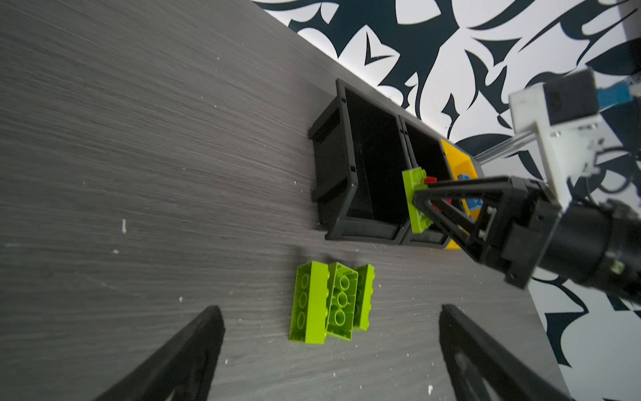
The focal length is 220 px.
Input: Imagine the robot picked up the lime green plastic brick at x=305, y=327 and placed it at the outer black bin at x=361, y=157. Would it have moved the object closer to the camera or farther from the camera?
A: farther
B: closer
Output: A
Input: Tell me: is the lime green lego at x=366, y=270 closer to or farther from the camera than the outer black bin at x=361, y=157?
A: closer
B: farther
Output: A
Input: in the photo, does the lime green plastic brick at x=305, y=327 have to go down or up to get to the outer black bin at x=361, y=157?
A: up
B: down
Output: A
